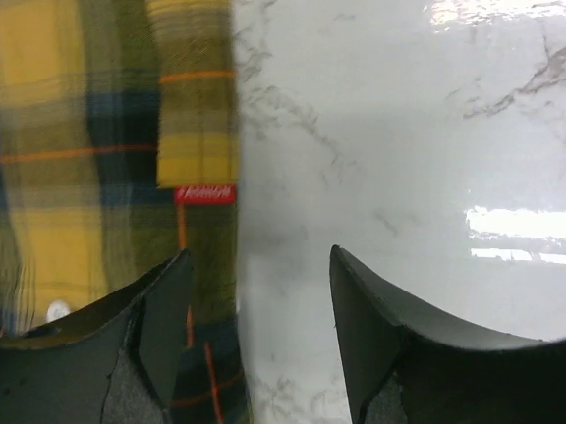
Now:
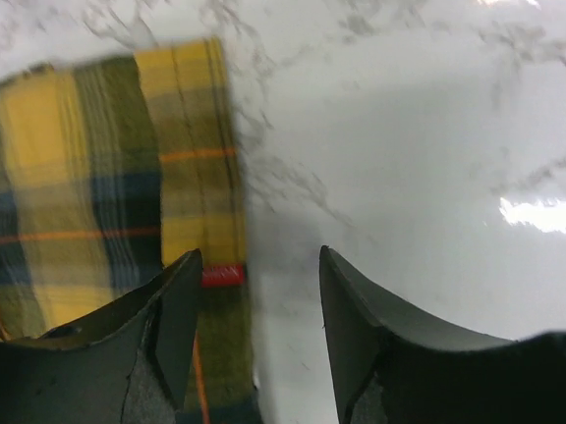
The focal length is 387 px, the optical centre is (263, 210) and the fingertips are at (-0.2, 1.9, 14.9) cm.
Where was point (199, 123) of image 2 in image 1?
[203, 45]
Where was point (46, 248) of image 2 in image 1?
[28, 170]
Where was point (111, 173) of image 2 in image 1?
[109, 90]
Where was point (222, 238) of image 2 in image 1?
[217, 157]
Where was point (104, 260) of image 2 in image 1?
[95, 179]
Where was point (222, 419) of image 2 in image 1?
[205, 337]
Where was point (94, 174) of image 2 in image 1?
[91, 91]
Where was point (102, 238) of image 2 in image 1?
[94, 155]
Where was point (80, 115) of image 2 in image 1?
[79, 30]
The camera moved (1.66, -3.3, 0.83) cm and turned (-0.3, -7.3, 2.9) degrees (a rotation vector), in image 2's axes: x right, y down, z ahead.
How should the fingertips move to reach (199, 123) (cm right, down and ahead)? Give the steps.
Match in image 1: (203, 45)
Lens distortion: small
Corrected for the turn = (203, 45) rotated by (0.3, 7.3, -2.9) degrees = (244, 47)
Parallax in y = 47 − 123 = -76 px
Pixels from centre = 47 − 210 = -163 px
Depth = (focal length × move down − pixels from centre × move ahead) / parallax = (387 × (-3.3) − (-163) × 0.83) / (-76) = (-1277.1 − (-135.29)) / (-76) = -1141.81 / (-76) = 15.0 cm
Right of the camera = (x − centre x) × depth / focal length = (199 − 263) × 15.0 / 387 = -2.5 cm
Down from the camera = (y − centre y) × depth / focal length = (123 − 210) × 15.0 / 387 = -3.4 cm
Offset = (right, down, depth) − fingertips = (-2.5, -3.4, 15.0) − (-0.2, 1.9, 14.9) = (-2.3, -5.3, 0.1) cm
Is that point where the fingertips would close? no
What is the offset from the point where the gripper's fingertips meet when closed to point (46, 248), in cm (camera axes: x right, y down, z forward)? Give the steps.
Match in image 1: (28, 170)
Lens distortion: small
Corrected for the turn = (28, 170) rotated by (0.3, 7.3, -2.9) degrees = (89, 181)
Parallax in y = 181 − 248 = -67 px
Pixels from centre = 181 − 210 = -29 px
Depth = (focal length × move down − pixels from centre × move ahead) / parallax = (387 × (-3.3) − (-29) × 0.83) / (-67) = (-1277.1 − (-24.07)) / (-67) = -1253.03 / (-67) = 18.7 cm
Right of the camera ≈ -10.6 cm
Down from the camera ≈ 1.9 cm
Offset = (right, down, depth) − fingertips = (-10.6, 1.9, 18.7) − (-0.2, 1.9, 14.9) = (-10.4, 0.0, 3.8) cm
Is that point where the fingertips would close? no
